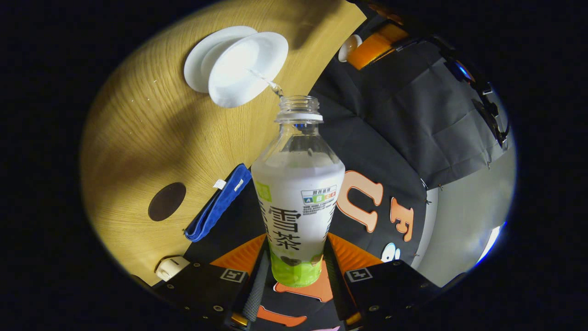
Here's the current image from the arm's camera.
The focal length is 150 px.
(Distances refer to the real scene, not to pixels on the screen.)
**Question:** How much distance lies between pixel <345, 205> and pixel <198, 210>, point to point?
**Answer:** 561 millimeters

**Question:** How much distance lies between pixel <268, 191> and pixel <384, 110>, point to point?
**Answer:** 925 millimeters

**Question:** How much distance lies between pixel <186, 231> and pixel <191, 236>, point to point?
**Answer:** 18 millimeters

